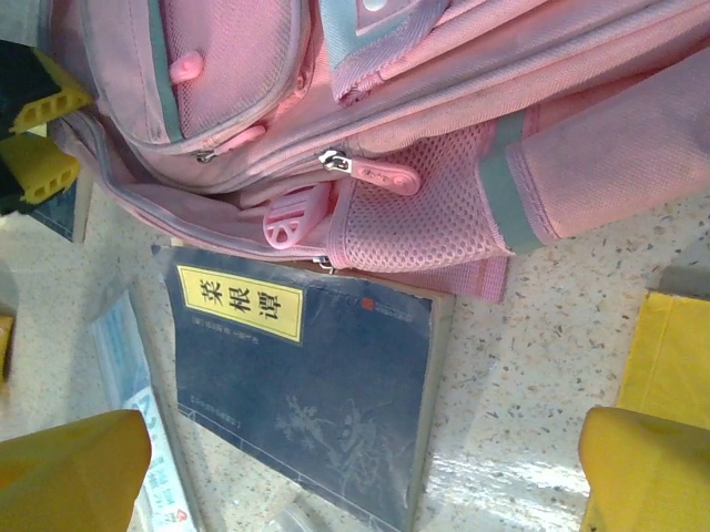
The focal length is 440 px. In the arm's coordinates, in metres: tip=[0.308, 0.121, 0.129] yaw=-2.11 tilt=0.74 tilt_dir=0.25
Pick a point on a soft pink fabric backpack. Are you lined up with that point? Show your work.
Soft pink fabric backpack: at (417, 141)
Where the gripper would land, going straight down: (508, 354)
Error right in the image ≈ -0.023 m
Error up in the image ≈ 0.090 m
Image right, in the arm's axes = (cos(yaw), sin(yaw)) = (cos(-2.11), sin(-2.11)) = (-0.513, -0.858)
Image up, in the arm's axes = (-sin(yaw), cos(yaw)) = (0.858, -0.513)
Move = error right × image right + error up × image up = -0.023 × (-0.513, -0.858) + 0.090 × (0.858, -0.513) = (0.089, -0.026) m
New position = tip + move = (0.308, 0.121) + (0.089, -0.026) = (0.397, 0.095) m
Length of the move = √(0.089² + (-0.026)²) = 0.093 m
Lined up (within 0.02 m)? 0.093 ≥ 0.02, so no
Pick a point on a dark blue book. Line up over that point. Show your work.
Dark blue book: at (312, 368)
Where the gripper would land, going straight down: (508, 354)
Error right in the image ≈ -0.103 m
Error up in the image ≈ -0.014 m
Image right, in the arm's axes = (cos(yaw), sin(yaw)) = (cos(-2.11), sin(-2.11)) = (-0.513, -0.858)
Image up, in the arm's axes = (-sin(yaw), cos(yaw)) = (0.858, -0.513)
Move = error right × image right + error up × image up = -0.103 × (-0.513, -0.858) + (-0.014) × (0.858, -0.513) = (0.041, 0.096) m
New position = tip + move = (0.308, 0.121) + (0.041, 0.096) = (0.349, 0.217) m
Length of the move = √(0.041² + 0.096²) = 0.104 m
Lined up already (within 0.02 m)? 0.104 ≥ 0.02, so no
